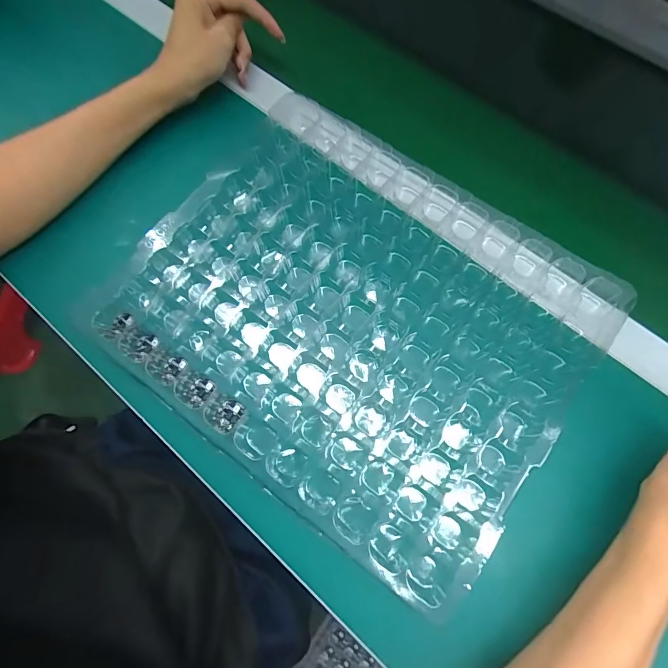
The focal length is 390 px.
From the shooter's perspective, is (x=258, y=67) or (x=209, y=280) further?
(x=258, y=67)

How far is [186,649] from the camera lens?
31.9cm

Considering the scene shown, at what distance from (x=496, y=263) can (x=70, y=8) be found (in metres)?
0.543

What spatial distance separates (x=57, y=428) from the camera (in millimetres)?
460

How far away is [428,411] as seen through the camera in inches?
12.81

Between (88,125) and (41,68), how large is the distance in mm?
181

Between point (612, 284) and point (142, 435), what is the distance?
18.91 inches

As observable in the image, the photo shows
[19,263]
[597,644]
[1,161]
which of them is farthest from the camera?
[19,263]

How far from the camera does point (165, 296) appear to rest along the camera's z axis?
34.1cm

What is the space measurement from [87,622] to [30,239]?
0.326m

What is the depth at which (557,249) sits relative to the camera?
335mm

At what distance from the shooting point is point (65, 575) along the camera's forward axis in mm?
264

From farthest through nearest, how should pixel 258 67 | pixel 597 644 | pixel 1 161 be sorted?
pixel 258 67 > pixel 1 161 > pixel 597 644

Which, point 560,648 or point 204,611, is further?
point 204,611

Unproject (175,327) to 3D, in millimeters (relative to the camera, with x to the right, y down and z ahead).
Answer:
(-137, -5, 339)

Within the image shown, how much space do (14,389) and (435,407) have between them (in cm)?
110.8

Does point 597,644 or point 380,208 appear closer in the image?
point 597,644

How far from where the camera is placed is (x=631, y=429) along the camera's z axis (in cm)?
33.5

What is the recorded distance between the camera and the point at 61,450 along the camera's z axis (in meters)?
0.394

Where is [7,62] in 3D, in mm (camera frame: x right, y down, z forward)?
(-359, -298, 431)

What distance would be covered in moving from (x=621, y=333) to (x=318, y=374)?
0.255 meters

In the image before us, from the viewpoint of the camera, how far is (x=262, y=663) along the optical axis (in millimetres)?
388

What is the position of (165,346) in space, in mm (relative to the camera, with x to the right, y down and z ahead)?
(-144, 11, 333)
